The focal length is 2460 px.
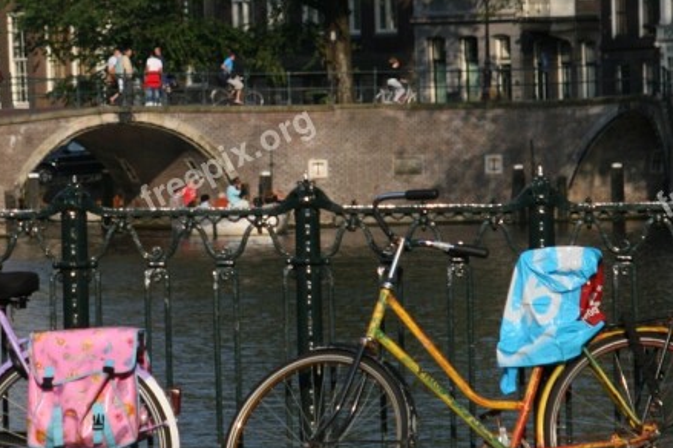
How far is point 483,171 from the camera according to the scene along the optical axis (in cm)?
6054

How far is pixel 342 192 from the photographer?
6125 centimetres

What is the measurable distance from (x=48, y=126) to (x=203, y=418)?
3922 centimetres

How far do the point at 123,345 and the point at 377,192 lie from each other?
159ft

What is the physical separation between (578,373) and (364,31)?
63.4 metres

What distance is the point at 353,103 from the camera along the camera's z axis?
6112cm

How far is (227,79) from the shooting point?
2404 inches

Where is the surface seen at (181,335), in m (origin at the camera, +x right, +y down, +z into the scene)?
(-1.82, 1.31, 28.90)

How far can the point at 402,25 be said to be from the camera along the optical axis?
71874 mm

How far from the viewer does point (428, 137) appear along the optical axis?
6059 cm

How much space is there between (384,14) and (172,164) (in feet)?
36.9

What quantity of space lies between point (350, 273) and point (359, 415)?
30.7 meters

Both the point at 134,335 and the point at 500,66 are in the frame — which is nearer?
the point at 134,335

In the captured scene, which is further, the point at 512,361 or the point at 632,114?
the point at 632,114

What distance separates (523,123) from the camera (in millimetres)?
60279

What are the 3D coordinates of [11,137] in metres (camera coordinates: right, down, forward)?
(-7.87, -2.10, 59.25)

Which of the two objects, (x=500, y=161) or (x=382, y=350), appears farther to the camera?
(x=500, y=161)

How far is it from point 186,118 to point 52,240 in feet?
29.7

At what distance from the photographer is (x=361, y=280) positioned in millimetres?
38691

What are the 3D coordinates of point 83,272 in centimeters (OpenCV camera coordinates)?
(-101, 19, 975)

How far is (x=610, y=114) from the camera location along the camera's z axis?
6000 cm
